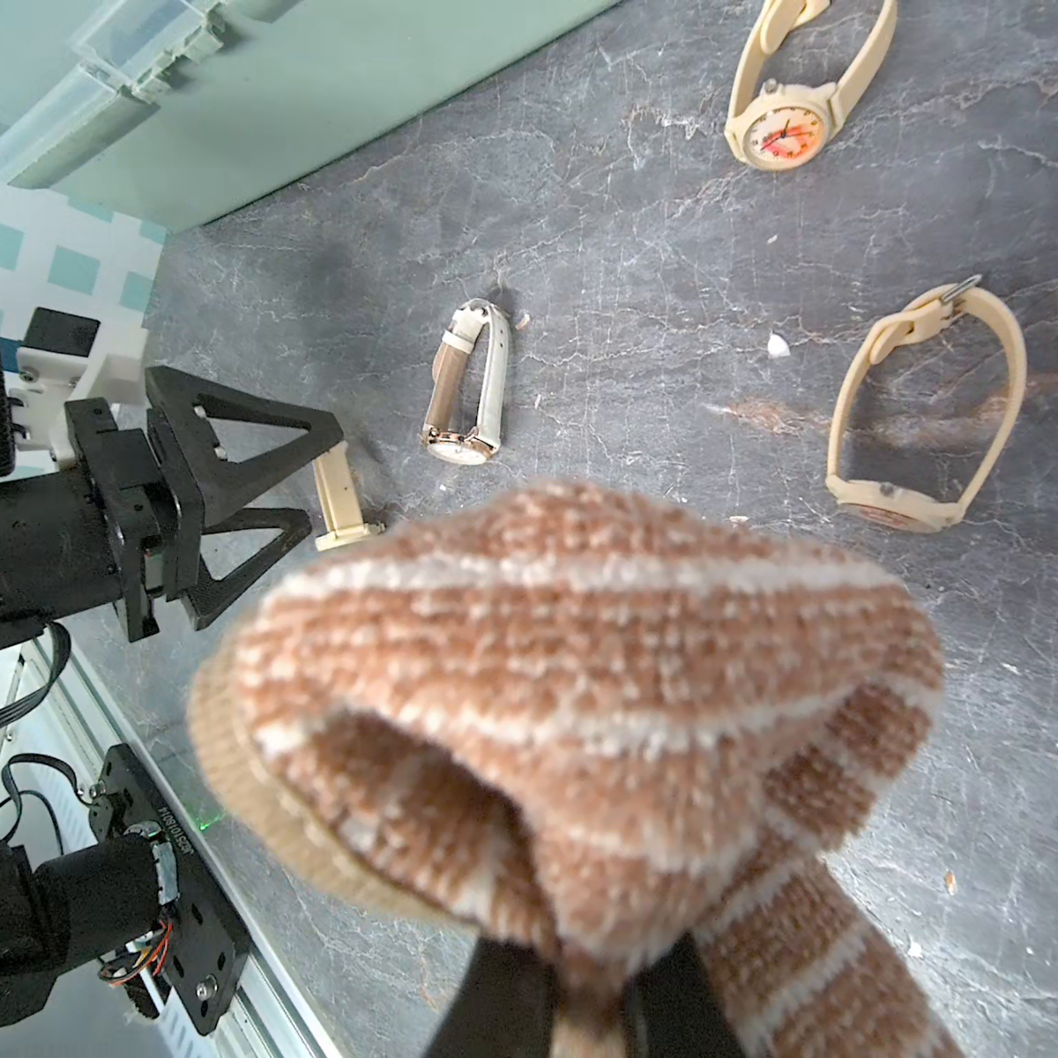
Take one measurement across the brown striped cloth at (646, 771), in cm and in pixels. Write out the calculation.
True size ≈ 8.8 cm
Opposite edges: (205, 771), (900, 771)
Apparent size = 900 - 205 = 695 px
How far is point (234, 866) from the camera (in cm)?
45.5
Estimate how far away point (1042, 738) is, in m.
0.197
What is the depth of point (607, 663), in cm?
6.4
